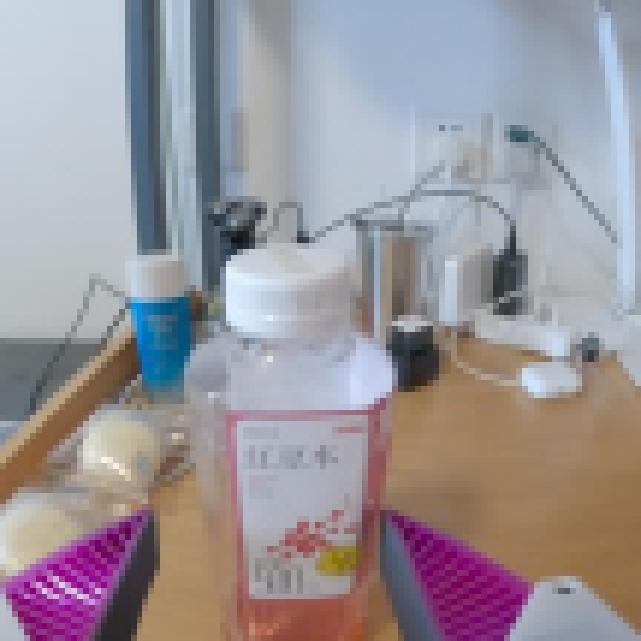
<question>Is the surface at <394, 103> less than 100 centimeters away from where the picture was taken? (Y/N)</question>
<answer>Y</answer>
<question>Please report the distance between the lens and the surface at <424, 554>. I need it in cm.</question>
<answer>I'd say 12.7 centimeters.</answer>
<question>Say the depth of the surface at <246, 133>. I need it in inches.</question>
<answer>That's 23.4 inches.</answer>
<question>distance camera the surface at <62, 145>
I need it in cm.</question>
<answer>It's roughly 62.3 centimeters from the lens.</answer>
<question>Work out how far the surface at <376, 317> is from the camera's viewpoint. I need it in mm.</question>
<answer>It's about 509 millimeters away.</answer>
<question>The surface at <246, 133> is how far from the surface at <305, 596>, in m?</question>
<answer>roughly 0.538 meters</answer>
